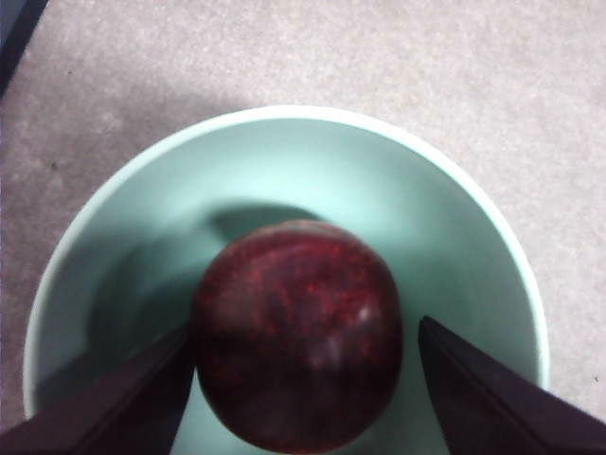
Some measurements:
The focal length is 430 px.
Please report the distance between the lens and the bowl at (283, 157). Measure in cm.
Around 13.2 centimeters.
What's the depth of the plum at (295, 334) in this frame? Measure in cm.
About 9.4 centimeters.
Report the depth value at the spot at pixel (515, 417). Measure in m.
0.075 meters from the camera.
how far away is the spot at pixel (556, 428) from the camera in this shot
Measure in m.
0.071 meters.
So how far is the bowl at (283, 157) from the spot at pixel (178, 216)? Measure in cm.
That's roughly 3.8 centimeters.
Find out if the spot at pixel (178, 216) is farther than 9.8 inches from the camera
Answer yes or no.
No
